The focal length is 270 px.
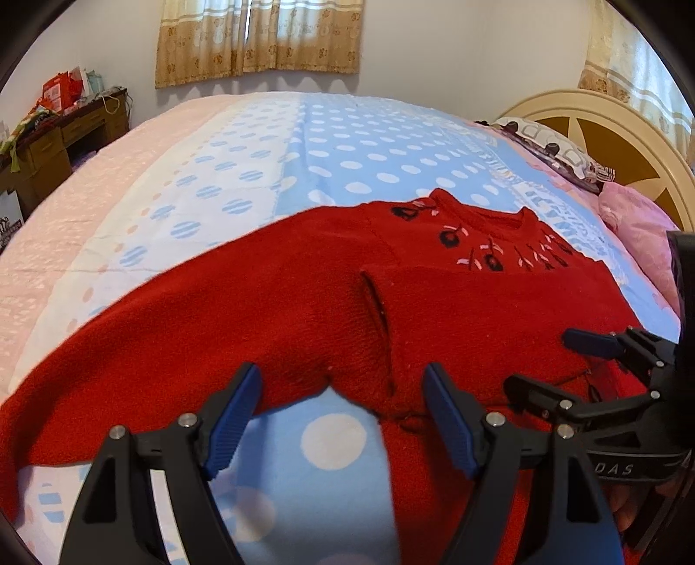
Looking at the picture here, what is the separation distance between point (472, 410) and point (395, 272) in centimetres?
11.2

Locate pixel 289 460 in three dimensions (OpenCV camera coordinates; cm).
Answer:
(-2.3, 7.5, 10.4)

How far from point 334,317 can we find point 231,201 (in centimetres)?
18.5

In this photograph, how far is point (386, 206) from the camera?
253 millimetres

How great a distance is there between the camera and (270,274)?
172 mm

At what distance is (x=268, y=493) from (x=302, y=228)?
185 mm

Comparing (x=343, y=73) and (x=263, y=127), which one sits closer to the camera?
(x=263, y=127)

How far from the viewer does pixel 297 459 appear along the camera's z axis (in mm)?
105

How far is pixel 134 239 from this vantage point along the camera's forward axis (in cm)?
19.7

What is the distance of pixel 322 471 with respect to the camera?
0.333 ft

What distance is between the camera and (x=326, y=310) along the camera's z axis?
150mm

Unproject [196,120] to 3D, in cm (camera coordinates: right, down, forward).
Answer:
(-36.1, -44.4, 48.8)

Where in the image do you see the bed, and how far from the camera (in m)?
(348, 144), 0.392 m

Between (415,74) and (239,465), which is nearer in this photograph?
(239,465)

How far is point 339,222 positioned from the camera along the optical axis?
220mm

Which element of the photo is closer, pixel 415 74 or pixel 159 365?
pixel 159 365

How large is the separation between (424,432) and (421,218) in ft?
0.667

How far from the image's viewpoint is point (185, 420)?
6.9 cm
